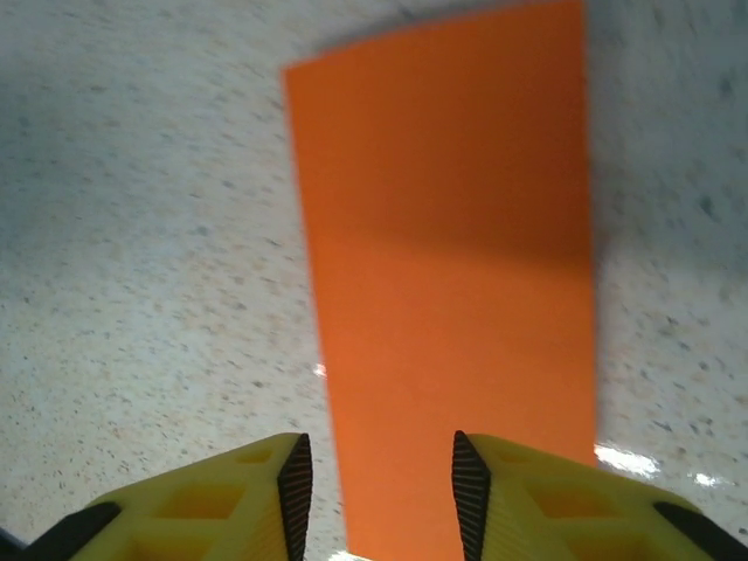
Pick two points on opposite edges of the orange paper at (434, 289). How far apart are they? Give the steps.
Physical size ≈ 10.1 cm
Opposite edges: (316, 305), (590, 270)
Apparent size = √((590 − 316)² + (305 − 270)²) = 276 px
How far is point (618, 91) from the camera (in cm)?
13.1
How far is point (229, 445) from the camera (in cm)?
22.6
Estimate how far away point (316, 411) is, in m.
0.199
